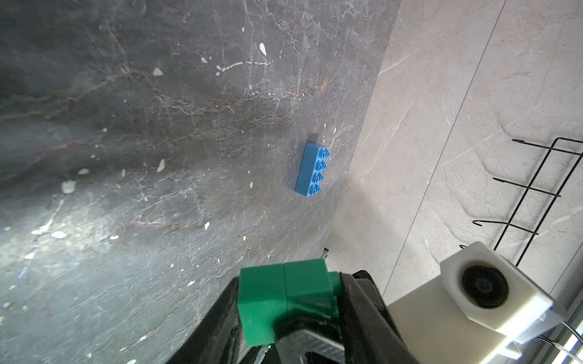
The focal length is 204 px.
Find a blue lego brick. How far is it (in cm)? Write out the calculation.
Location: (310, 170)
Endpoints: (306, 196), (319, 143)
Size in the image = √((319 − 306)² + (196 − 143)²) = 55 px
Real size ≈ 6.5 cm
Depth = focal length × real size ÷ size in the image = 204 × 6.5 ÷ 55 = 24.1 cm
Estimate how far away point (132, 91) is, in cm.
9.1
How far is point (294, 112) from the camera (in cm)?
21.0
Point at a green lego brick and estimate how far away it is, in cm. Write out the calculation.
Location: (284, 296)
Endpoints: (236, 309), (336, 296)
Size in the image = √((336 − 236)² + (309 − 296)²) = 101 px
Real size ≈ 3.6 cm
Depth = focal length × real size ÷ size in the image = 204 × 3.6 ÷ 101 = 7.3 cm
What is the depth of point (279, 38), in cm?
15.7
